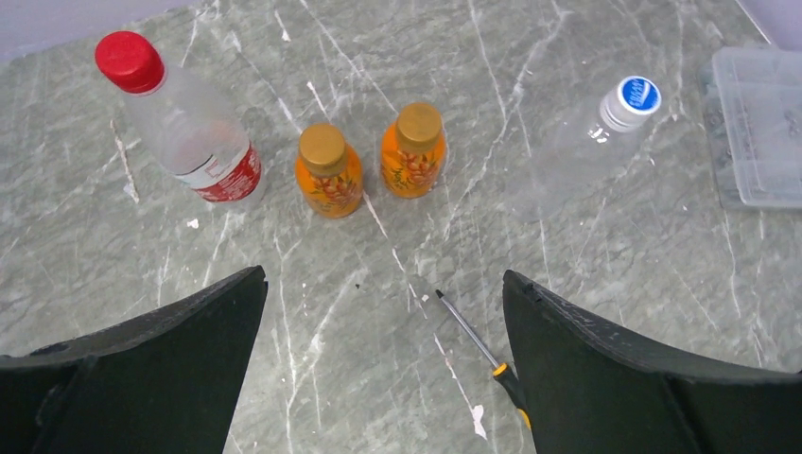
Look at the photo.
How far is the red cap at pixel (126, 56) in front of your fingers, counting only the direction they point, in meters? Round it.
0.14 m.
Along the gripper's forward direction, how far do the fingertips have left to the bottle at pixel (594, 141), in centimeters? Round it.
16 cm.
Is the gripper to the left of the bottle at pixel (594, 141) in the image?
Yes.
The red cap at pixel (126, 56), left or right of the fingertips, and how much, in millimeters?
Left by 149 mm.
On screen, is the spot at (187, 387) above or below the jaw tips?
Below.
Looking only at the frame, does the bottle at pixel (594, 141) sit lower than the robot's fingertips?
No.
